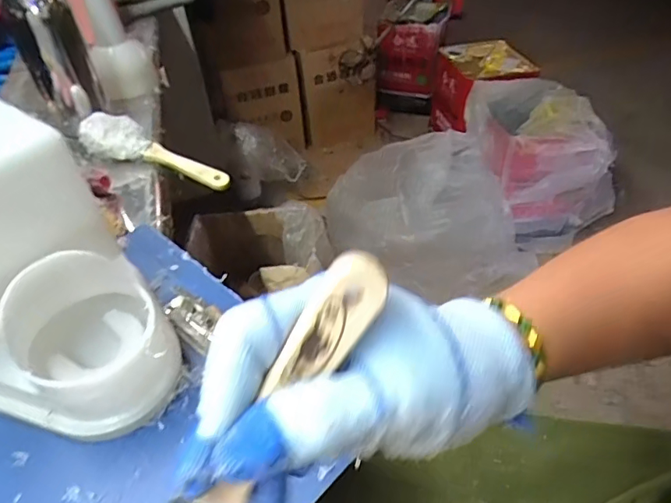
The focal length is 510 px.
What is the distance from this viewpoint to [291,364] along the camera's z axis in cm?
16.8

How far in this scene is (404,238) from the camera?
1.161 meters

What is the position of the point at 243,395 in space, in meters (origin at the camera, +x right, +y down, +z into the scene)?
(-0.030, 0.047, 0.167)

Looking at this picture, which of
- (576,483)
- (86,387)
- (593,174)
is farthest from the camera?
(593,174)

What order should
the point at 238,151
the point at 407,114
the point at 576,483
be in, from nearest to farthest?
1. the point at 576,483
2. the point at 238,151
3. the point at 407,114

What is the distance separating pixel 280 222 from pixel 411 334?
2.952 feet

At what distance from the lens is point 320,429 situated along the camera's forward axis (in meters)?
0.159

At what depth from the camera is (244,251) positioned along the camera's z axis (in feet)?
3.583

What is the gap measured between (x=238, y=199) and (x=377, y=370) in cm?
149.7

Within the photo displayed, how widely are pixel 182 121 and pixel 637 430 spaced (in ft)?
4.415

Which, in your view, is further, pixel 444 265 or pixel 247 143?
pixel 247 143

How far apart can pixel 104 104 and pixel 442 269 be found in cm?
80.1

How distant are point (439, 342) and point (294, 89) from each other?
1554mm

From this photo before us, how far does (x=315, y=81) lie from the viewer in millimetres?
1907

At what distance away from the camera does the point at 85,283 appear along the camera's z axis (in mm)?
347

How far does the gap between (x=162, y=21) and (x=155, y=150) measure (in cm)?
82.0

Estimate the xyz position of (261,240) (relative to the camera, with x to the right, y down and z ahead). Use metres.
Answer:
(-0.158, -0.024, 1.091)

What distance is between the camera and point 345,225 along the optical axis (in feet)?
3.838

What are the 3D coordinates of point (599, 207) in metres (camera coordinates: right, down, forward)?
(0.776, -0.129, 1.497)

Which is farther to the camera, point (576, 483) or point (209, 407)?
point (576, 483)

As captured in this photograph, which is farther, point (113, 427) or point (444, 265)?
point (444, 265)

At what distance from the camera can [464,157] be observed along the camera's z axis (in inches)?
53.71

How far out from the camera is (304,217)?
3.404 feet
